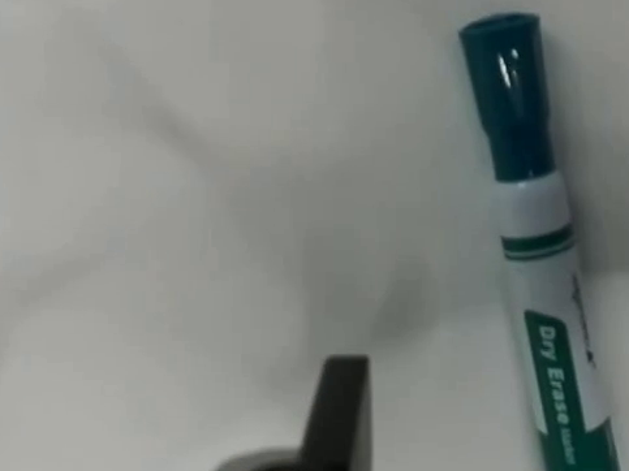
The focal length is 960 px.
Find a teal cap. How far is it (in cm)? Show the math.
Pixel: (504, 35)
Edges: (497, 14), (515, 181)
Apparent size = sqrt((515 - 497)^2 + (181 - 14)^2) = 168 px
Real size ≈ 3.7 cm
Distance from the camera = focal length * real size / apparent size = 960 * 3.7 / 168 = 21.1 cm
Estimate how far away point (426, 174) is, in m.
0.234
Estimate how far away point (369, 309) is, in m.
0.247
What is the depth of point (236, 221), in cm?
24.1
